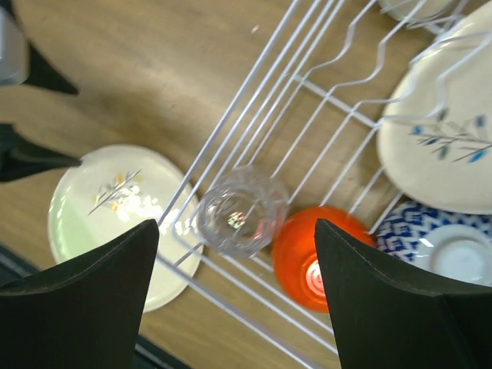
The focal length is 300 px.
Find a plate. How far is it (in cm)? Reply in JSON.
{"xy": [436, 157], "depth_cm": 27.8}
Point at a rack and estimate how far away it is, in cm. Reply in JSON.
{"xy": [286, 72], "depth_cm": 31.6}
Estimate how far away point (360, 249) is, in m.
0.101
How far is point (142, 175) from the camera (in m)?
0.372
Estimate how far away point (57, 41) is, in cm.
39.0
